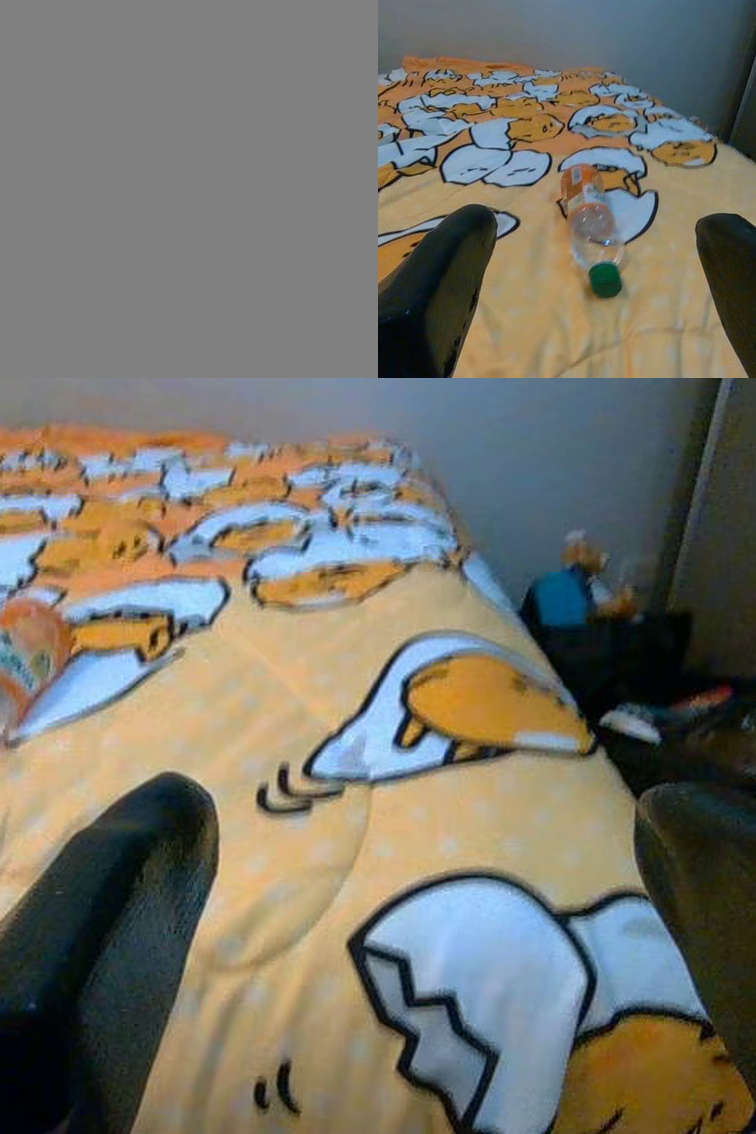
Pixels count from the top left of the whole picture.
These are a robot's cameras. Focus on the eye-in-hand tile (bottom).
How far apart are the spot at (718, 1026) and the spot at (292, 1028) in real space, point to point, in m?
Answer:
about 0.206 metres
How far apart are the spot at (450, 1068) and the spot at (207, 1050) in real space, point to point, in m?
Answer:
about 0.095 metres
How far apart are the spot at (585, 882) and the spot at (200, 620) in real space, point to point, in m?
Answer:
about 0.354 metres
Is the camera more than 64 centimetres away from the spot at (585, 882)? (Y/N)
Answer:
N
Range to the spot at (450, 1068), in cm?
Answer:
about 26.0 centimetres
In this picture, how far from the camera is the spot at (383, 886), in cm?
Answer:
about 29.2 centimetres
